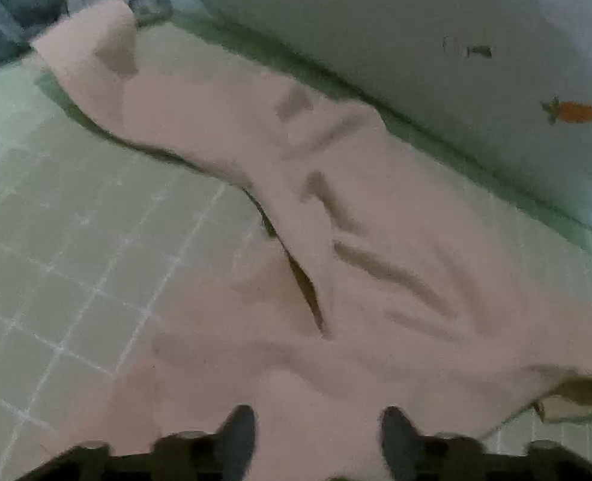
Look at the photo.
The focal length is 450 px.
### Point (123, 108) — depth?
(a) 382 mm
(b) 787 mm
a

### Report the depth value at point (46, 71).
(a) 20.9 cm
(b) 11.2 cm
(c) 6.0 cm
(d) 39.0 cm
d

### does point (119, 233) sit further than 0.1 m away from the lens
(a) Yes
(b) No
a

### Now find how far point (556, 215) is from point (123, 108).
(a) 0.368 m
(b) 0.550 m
b

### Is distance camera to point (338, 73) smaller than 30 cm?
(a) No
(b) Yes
a

